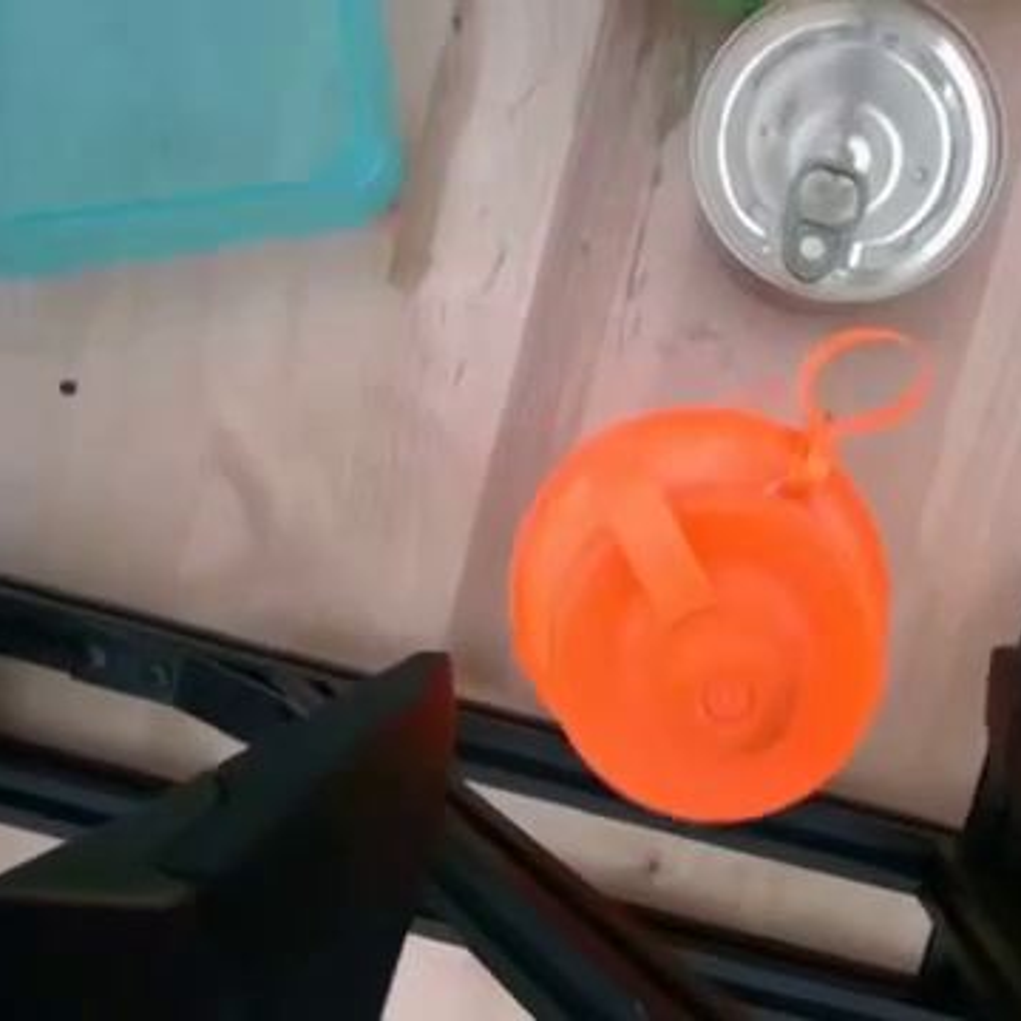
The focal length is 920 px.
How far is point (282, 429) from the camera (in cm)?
30.9
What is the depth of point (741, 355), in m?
0.30
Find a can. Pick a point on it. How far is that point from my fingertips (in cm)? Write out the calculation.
Where the fingertips would meet: at (719, 681), depth ≈ 11.0 cm
Can: at (849, 117), depth ≈ 25.0 cm
Forward = object depth - fingertip depth = 25.0 - 11.0 = 14.0 cm
Right of the fingertips ≈ 4.9 cm
Down from the fingertips ≈ -12.9 cm
Straight-line distance = √(forward² + right² + down²) = √(14.0² + 4.9² + (-12.9)²) = 19.7 cm
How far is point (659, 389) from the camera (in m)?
0.30
